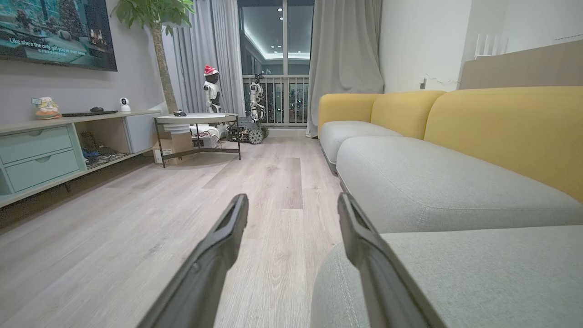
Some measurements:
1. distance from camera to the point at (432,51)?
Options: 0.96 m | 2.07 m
2.07 m
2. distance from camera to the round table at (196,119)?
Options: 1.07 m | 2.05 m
2.05 m
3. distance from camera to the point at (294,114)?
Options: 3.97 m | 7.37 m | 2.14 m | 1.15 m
3.97 m
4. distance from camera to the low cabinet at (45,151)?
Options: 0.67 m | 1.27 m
1.27 m
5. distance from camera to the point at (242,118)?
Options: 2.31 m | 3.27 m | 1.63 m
3.27 m
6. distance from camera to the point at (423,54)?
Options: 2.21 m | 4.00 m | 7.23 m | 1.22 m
2.21 m
